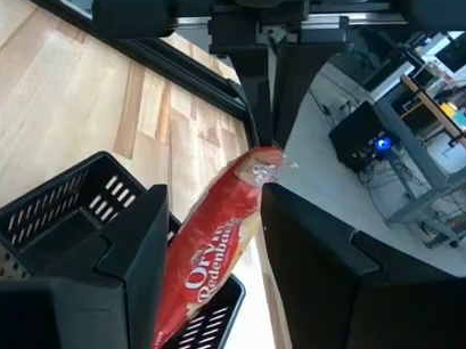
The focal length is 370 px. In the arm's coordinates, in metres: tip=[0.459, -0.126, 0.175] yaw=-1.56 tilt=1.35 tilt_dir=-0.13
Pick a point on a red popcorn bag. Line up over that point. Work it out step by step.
Red popcorn bag: pixel (221, 224)
Spot straight below the gripper: below the picture
Error right in the picture: about 0.040 m
Error up in the picture: about 0.052 m
Picture right, in the arm's axes = (cos(yaw), sin(yaw)) = (cos(-1.56), sin(-1.56)) = (0.011, -1.000)
Picture up, in the arm's axes = (-sin(yaw), cos(yaw)) = (1.000, 0.011)
Move = error right * picture right + error up * picture up = 0.040 * (0.011, -1.000) + 0.052 * (1.000, 0.011) = (0.052, -0.039) m
Target = tip + move = (0.459, -0.126) + (0.052, -0.039) = (0.511, -0.165) m
Distance to move = sqrt(0.052^2 + (-0.039)^2) = 0.065 m
Lined up to begin with (within 0.02 m)? 0.065 >= 0.02, so no
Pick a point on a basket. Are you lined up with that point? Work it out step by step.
Basket: pixel (65, 210)
Spot straight below the gripper: below the picture
Error right in the picture: about -0.020 m
Error up in the picture: about 0.126 m
Picture right, in the arm's axes = (cos(yaw), sin(yaw)) = (cos(-1.56), sin(-1.56)) = (0.011, -1.000)
Picture up, in the arm's axes = (-sin(yaw), cos(yaw)) = (1.000, 0.011)
Move = error right * picture right + error up * picture up = -0.020 * (0.011, -1.000) + 0.126 * (1.000, 0.011) = (0.126, 0.021) m
Target = tip + move = (0.459, -0.126) + (0.126, 0.021) = (0.585, -0.105) m
Distance to move = sqrt(0.126^2 + 0.021^2) = 0.128 m
Lined up (within 0.02 m)? 0.128 >= 0.02, so no
